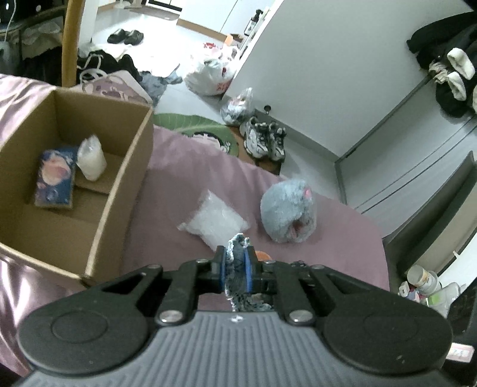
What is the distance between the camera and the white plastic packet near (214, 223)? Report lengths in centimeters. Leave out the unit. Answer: 27.6
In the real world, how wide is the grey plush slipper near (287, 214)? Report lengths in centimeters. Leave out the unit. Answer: 7.9
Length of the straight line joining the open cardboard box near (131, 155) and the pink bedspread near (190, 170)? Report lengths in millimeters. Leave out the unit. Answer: 142
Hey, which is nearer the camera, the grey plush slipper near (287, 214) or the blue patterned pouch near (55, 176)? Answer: blue patterned pouch
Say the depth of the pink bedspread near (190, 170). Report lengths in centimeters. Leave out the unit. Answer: 31.5
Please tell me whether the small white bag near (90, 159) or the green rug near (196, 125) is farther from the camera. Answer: green rug
